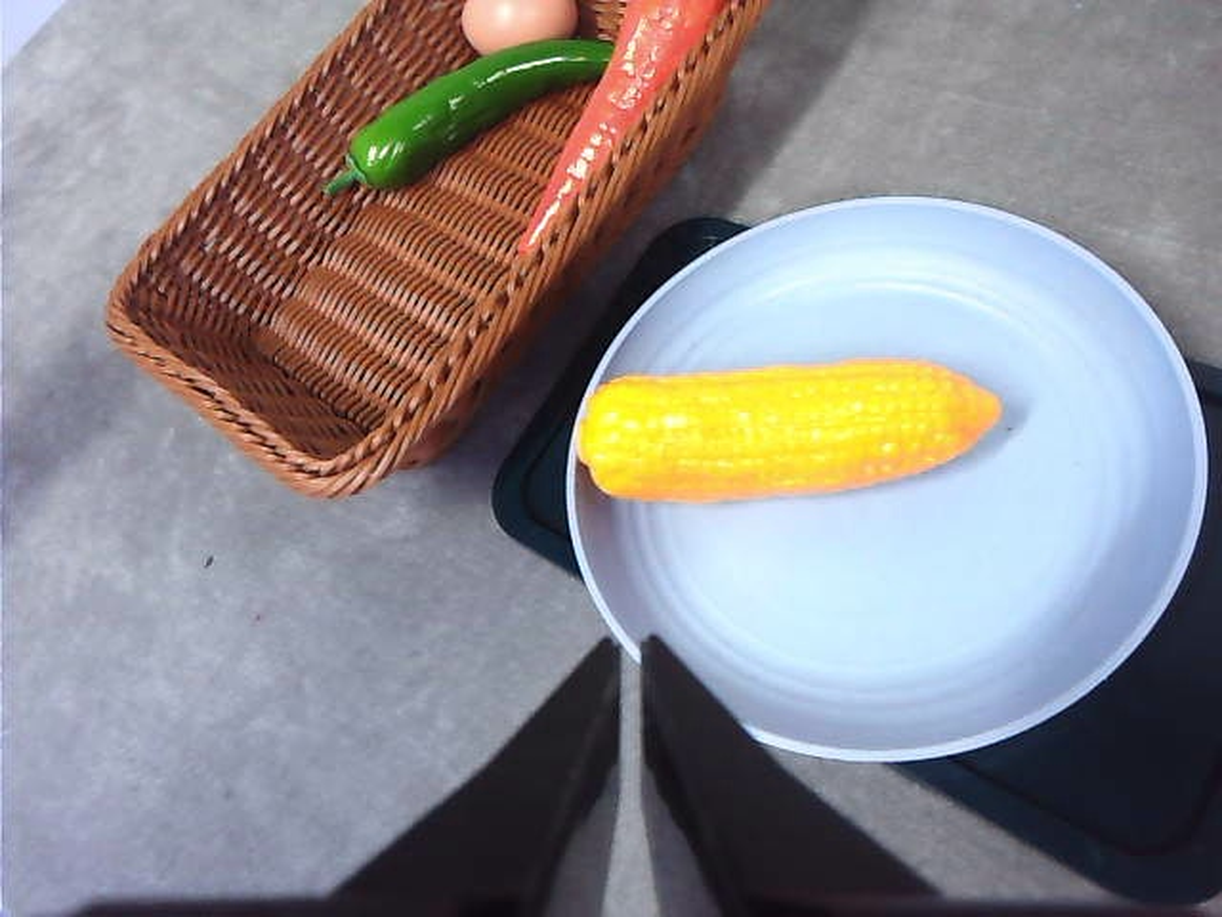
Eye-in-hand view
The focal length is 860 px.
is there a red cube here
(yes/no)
No.
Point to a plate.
(1070,631)
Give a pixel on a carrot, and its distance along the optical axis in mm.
(619,106), 350 mm
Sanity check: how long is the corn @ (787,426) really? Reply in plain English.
around 138 mm
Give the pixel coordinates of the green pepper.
(466,106)
